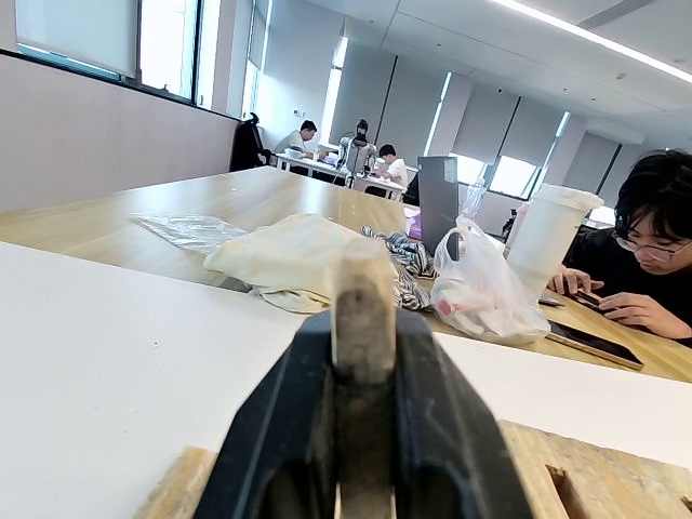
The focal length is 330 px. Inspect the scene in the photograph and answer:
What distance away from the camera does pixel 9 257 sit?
0.289 meters

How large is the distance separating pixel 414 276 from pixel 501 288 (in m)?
0.131

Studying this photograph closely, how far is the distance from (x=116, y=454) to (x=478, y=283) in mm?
410

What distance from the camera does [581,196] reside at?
52.0 cm

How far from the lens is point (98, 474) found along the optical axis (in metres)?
0.151

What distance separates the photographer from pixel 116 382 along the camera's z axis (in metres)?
0.200

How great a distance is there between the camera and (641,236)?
0.632 meters

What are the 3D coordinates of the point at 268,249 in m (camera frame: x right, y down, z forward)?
(-0.094, -0.038, 0.356)

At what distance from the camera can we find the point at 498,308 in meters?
0.439

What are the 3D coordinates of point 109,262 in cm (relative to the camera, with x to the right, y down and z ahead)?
(-24.7, -2.2, 33.0)

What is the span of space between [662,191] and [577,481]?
2.211ft

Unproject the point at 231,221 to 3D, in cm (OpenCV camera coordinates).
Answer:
(-20.9, -10.7, 55.4)

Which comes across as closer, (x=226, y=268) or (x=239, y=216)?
(x=226, y=268)

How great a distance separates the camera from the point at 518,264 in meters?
0.587

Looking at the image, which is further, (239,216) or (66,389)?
(239,216)

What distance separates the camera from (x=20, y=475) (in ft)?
0.463

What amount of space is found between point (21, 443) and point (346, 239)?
308mm

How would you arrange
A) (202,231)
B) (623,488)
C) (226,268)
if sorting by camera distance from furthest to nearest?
(202,231), (226,268), (623,488)

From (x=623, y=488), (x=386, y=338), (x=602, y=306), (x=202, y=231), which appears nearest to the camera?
(x=386, y=338)

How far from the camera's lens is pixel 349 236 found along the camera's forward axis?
0.399m

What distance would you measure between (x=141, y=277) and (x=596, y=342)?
0.573 metres

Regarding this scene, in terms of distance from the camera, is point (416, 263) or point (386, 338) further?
point (416, 263)

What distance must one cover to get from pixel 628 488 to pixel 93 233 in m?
0.530
